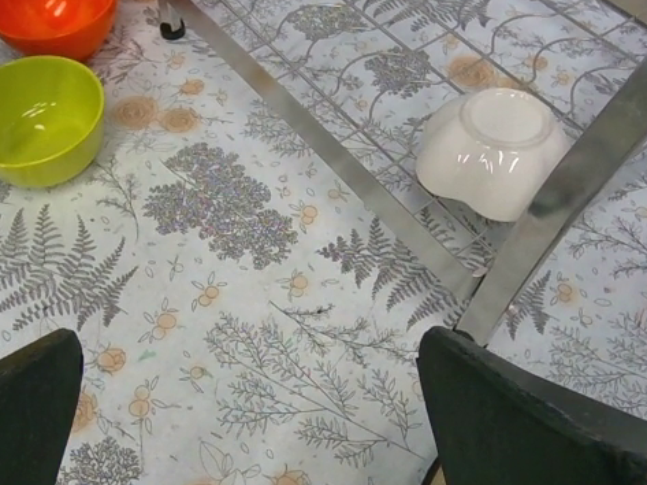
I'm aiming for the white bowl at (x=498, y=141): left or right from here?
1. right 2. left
1
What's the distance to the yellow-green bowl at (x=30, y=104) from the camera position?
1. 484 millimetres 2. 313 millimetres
1
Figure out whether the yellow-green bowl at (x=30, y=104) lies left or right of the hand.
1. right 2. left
2
